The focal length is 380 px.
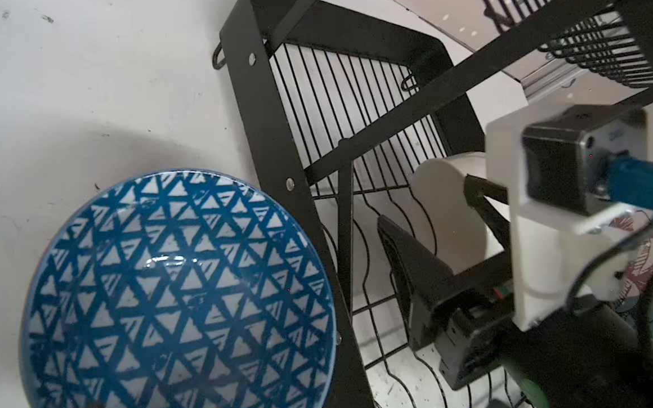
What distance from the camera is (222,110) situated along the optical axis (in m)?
0.31

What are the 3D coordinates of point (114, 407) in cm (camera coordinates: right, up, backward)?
(-8.5, -7.6, -14.5)

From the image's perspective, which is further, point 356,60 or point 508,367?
point 356,60

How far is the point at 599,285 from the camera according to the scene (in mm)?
189

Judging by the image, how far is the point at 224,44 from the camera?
30.5 centimetres

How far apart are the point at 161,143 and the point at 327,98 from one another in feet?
0.62

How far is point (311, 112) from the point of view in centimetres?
37.7

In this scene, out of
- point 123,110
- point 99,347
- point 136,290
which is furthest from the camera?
point 123,110

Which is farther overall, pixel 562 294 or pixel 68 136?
pixel 68 136

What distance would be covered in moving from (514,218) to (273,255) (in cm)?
10.9

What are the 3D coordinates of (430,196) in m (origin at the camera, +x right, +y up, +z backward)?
(0.096, 0.007, -0.368)

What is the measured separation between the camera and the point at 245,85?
284 millimetres

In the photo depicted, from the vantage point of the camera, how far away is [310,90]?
0.39 meters

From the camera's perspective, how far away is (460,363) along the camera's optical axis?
0.654ft

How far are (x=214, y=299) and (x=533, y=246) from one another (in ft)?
0.49

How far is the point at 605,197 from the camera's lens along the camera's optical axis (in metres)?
0.15

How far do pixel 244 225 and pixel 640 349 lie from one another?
0.18 meters

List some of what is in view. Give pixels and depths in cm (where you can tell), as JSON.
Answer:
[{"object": "black wire dish rack", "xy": [284, 151]}, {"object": "blue triangle-patterned bowl", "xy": [175, 333], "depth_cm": 17.7}]
